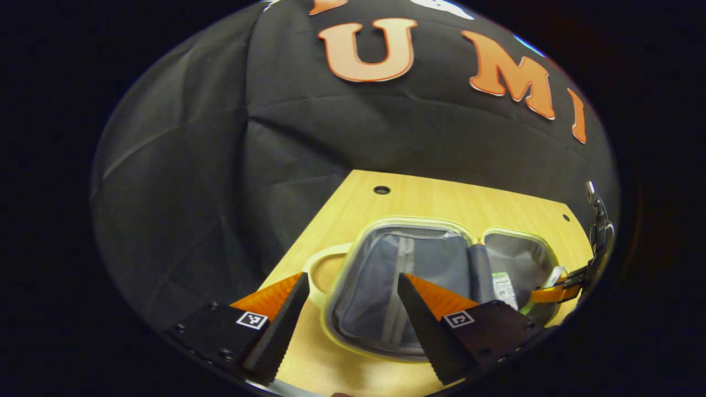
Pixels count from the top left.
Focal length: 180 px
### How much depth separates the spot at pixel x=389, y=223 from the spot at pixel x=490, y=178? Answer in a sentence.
The distance from the camera to the spot at pixel x=490, y=178 exceeds that to the spot at pixel x=389, y=223 by 13.1 cm.

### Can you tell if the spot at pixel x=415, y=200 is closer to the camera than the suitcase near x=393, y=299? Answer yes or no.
no

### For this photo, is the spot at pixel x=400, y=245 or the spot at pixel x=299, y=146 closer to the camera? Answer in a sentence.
Comparing how far the spot at pixel x=400, y=245 and the spot at pixel x=299, y=146 are from the camera, the nearer is the spot at pixel x=400, y=245.

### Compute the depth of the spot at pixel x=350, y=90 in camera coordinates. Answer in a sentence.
The image puts the spot at pixel x=350, y=90 at a depth of 47.7 cm.

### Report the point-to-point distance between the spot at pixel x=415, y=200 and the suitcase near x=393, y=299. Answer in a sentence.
As the crow flies, the spot at pixel x=415, y=200 to the suitcase near x=393, y=299 is 36.0 cm.

